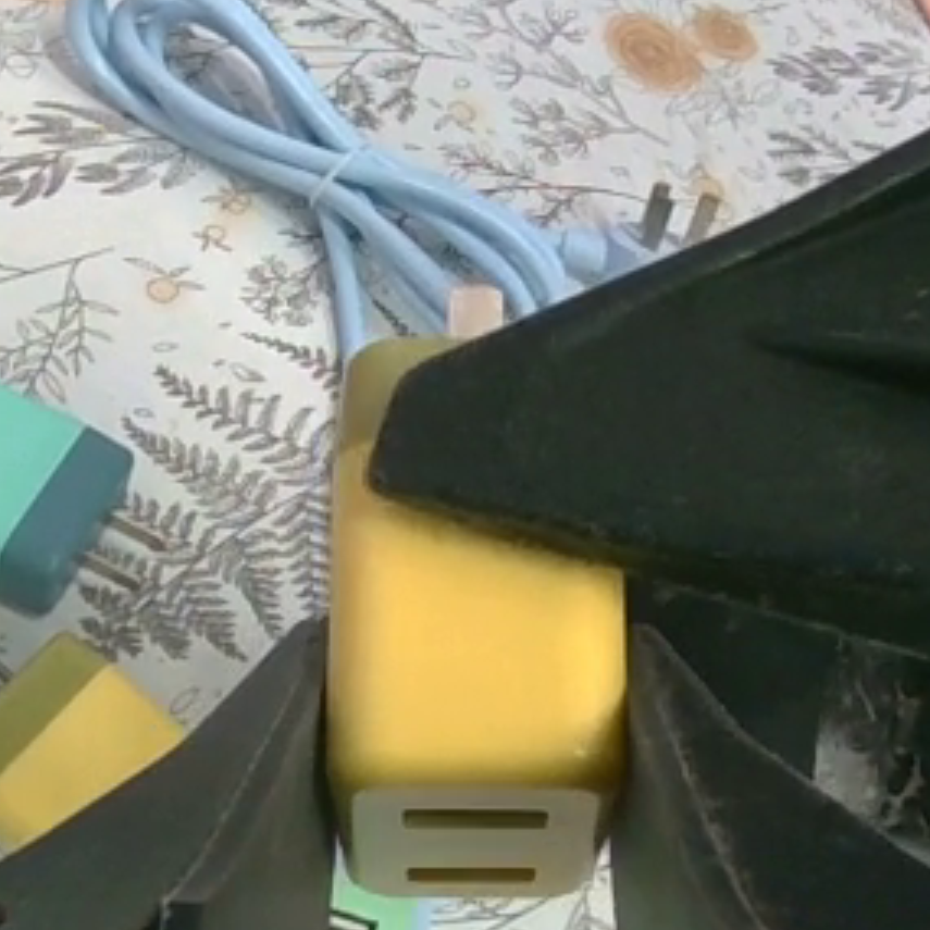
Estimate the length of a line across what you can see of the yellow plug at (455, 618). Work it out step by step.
Actual span ~ 2.5 cm
Edge pixels: (331, 618), (621, 618)
Apparent span = 621 - 331 = 290 px
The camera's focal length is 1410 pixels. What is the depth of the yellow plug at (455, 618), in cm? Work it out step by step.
Distance from the camera = focal length * actual span / apparent span = 1410 * 2.5 / 290 = 12.2 cm
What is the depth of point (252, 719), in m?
0.115
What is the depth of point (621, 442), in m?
0.119
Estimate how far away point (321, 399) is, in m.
0.396
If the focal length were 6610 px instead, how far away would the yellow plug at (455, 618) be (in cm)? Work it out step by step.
Distance from the camera = focal length * actual span / apparent span = 6610 * 2.5 / 290 = 57.0 cm
